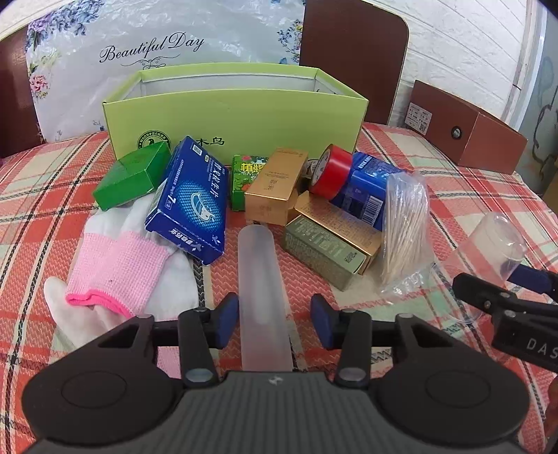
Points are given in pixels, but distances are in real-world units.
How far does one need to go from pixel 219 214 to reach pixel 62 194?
0.20 metres

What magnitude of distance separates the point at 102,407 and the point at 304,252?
162 millimetres

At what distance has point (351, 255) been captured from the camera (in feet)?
0.58

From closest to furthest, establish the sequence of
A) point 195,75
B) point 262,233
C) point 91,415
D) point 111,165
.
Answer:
point 91,415 → point 262,233 → point 111,165 → point 195,75

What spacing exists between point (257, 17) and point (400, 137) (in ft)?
1.05

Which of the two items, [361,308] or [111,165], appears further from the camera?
[111,165]

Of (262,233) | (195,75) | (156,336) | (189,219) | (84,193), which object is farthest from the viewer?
(195,75)

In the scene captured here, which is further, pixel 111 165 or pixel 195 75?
pixel 195 75

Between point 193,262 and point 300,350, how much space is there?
3.82 inches

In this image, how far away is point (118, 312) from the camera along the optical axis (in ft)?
0.43

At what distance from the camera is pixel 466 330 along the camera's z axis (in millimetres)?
160

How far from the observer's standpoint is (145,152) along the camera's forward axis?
20.2 centimetres

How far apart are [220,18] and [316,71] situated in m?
0.17

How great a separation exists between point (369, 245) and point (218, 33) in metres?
0.37

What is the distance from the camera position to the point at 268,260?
0.17 meters

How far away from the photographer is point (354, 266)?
0.556ft

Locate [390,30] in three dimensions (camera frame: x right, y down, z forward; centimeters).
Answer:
(21.1, -37.4, 32.7)

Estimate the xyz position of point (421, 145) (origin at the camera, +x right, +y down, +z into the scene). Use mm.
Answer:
(264, -164, 396)

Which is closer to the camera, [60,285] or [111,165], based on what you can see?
[60,285]

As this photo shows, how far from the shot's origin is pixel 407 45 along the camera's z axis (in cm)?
34.7

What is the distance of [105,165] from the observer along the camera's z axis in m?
0.26

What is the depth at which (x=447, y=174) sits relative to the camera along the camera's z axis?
0.34m

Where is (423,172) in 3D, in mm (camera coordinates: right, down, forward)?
(219, -94, 330)
